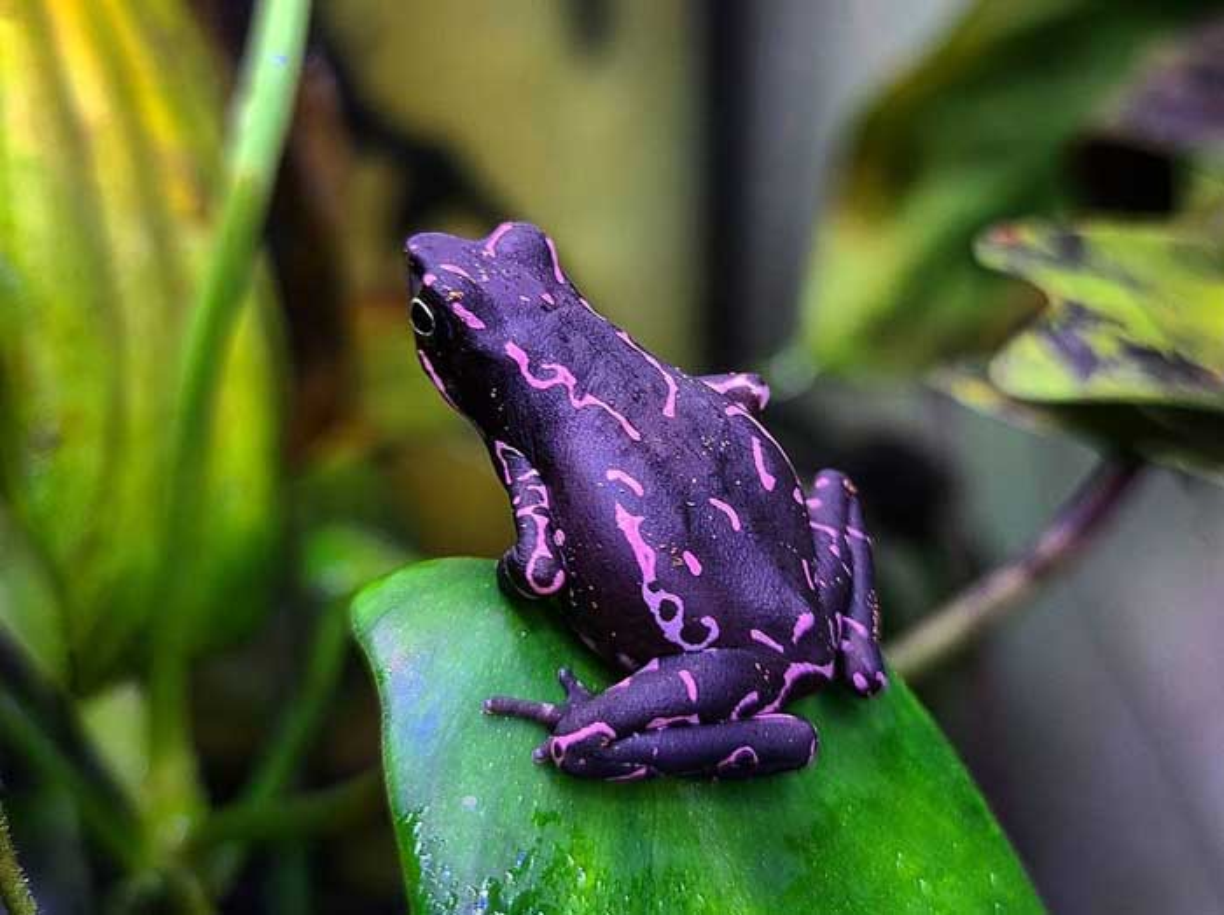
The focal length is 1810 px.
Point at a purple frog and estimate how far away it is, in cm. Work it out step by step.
Position in the image: (649, 522)
Endpoints: (439, 233), (806, 763)
Size in pixels = sqrt((806 - 439)^2 + (763 - 233)^2) = 645 px
Real size ≈ 3.7 cm
Distance = focal length * real size / size in pixels = 1810 * 3.7 / 645 = 10.4 cm
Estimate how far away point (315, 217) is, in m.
0.150
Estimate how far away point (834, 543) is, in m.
0.112
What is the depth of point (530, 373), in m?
0.109
